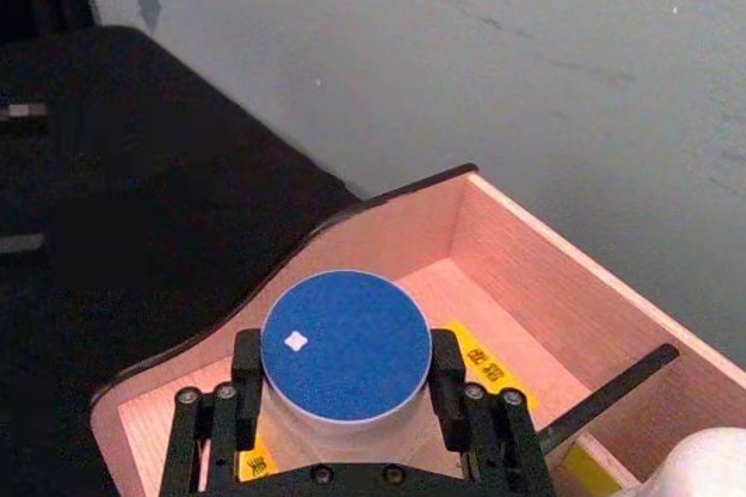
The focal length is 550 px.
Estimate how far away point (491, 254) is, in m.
0.259
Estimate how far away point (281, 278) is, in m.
0.228
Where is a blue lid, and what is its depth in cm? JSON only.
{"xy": [347, 344], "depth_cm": 14.9}
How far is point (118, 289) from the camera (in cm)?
37.5
